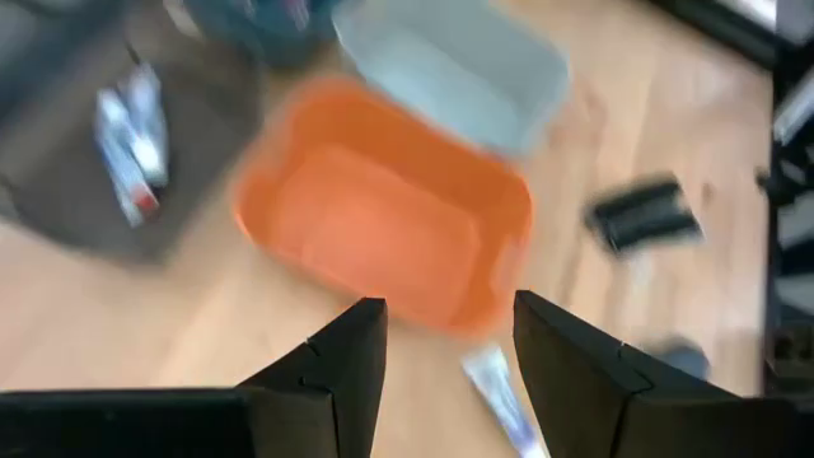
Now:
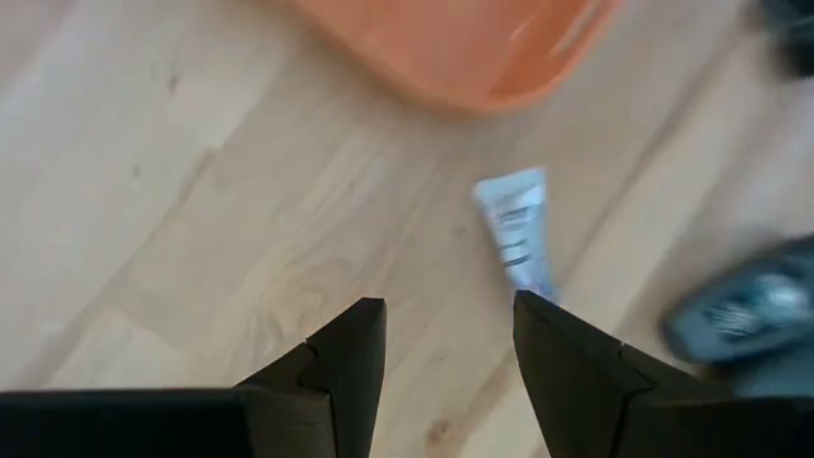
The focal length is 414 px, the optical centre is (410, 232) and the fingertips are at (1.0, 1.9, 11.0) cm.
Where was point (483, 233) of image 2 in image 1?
[477, 398]
